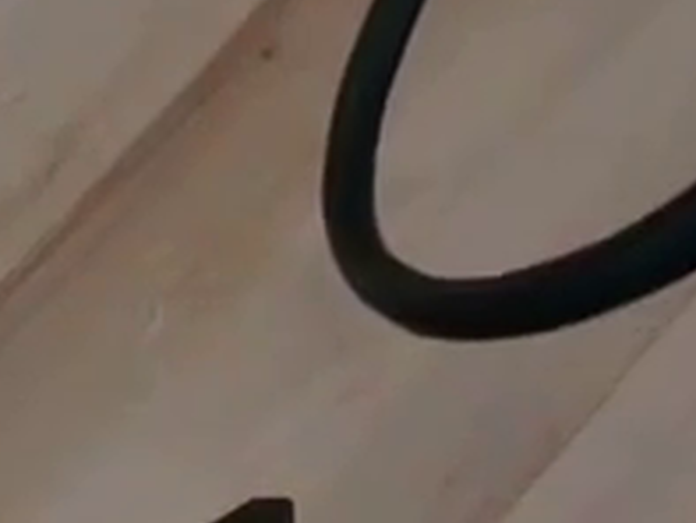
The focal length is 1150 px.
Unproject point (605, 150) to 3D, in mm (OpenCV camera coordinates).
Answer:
(71, -30, 310)

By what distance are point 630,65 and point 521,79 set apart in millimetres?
31

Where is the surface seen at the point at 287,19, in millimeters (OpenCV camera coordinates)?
(-14, -62, 305)

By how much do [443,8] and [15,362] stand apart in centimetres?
14.3

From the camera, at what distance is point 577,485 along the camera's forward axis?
0.31 m

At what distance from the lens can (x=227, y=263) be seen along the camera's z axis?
0.30 meters

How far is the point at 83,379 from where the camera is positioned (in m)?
0.30

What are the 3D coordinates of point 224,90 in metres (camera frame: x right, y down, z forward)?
(-0.030, -0.043, 0.304)

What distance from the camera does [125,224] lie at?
0.30 meters

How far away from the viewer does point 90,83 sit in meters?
0.30

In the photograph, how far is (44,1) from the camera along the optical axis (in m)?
0.30

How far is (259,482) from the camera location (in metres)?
0.30

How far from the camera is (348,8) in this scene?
306mm

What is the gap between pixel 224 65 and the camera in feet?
1.00

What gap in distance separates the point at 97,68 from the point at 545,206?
12.0 centimetres

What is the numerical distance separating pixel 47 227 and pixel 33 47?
0.146 feet

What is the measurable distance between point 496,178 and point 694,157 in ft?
0.18

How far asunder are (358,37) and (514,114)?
1.79 inches
